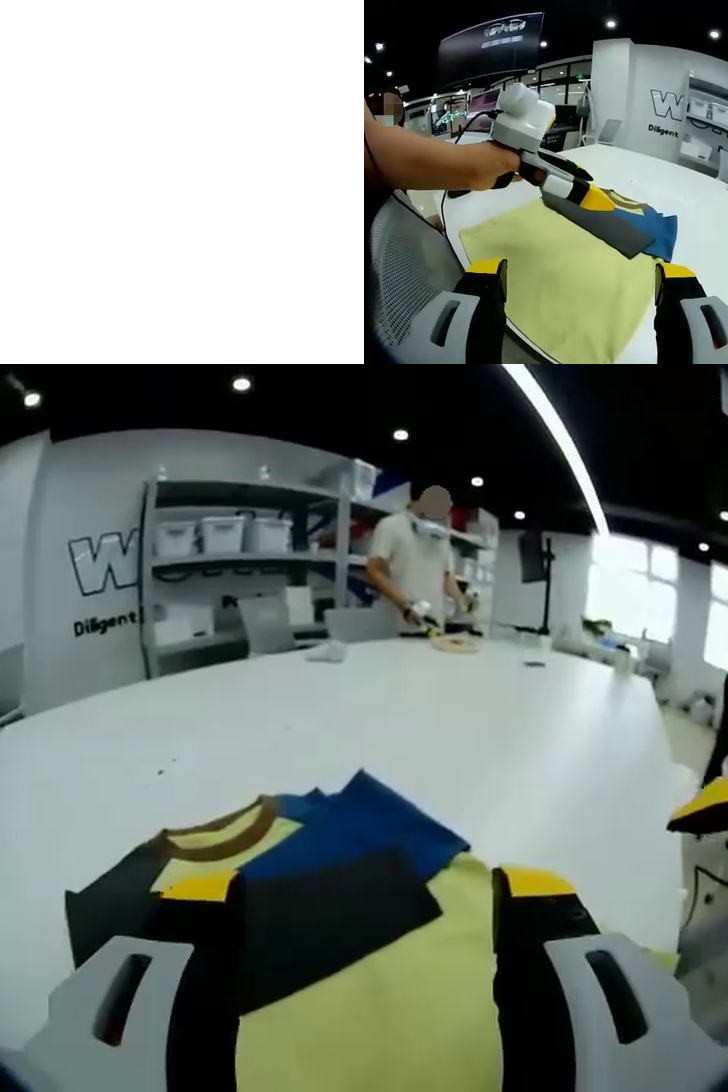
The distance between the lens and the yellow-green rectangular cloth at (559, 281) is 8.6 inches.
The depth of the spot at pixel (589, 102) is 94.3 inches.
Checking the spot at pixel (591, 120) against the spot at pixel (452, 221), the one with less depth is the spot at pixel (452, 221).
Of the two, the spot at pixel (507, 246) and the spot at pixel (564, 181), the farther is the spot at pixel (507, 246).
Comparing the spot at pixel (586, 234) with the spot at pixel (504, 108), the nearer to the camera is the spot at pixel (504, 108).
